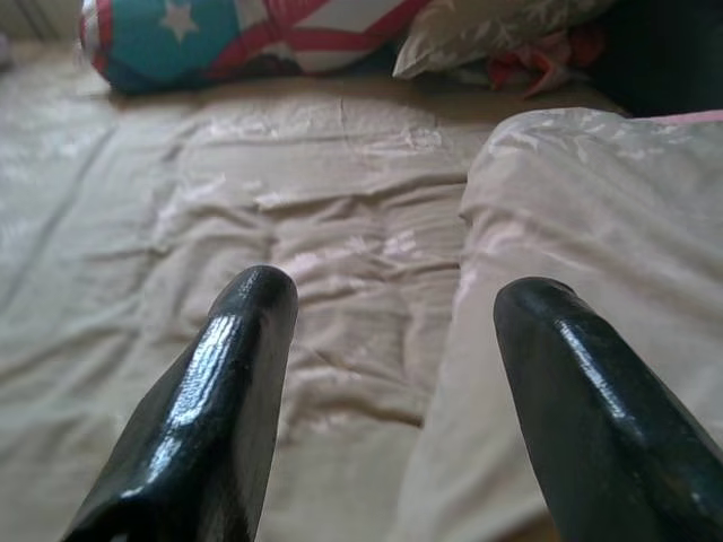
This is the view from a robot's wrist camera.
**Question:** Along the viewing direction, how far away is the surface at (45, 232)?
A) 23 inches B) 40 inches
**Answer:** A)

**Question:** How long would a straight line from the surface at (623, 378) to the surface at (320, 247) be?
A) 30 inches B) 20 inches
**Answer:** B)

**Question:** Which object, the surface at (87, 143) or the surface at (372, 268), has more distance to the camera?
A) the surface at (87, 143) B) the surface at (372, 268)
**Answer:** A)

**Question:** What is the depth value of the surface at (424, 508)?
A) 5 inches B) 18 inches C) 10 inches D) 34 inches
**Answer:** C)

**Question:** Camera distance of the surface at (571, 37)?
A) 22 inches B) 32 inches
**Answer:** B)

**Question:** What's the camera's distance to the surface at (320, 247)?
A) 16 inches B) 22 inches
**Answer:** B)

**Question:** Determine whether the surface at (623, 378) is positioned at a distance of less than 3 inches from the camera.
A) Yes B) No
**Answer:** A)

